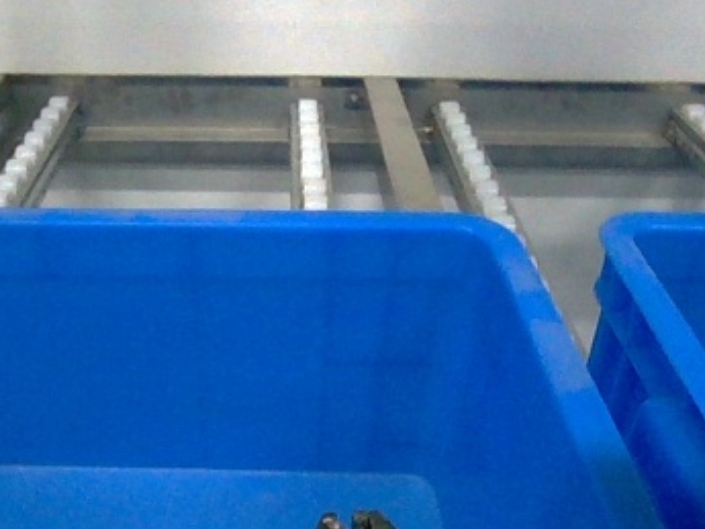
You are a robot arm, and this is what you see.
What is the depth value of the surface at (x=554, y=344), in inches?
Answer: 12.3
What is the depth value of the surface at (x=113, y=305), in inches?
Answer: 15.3
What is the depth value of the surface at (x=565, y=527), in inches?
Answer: 10.8
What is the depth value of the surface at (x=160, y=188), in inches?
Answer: 41.1
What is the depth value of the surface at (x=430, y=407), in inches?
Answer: 16.9
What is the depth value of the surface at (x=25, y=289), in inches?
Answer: 15.0
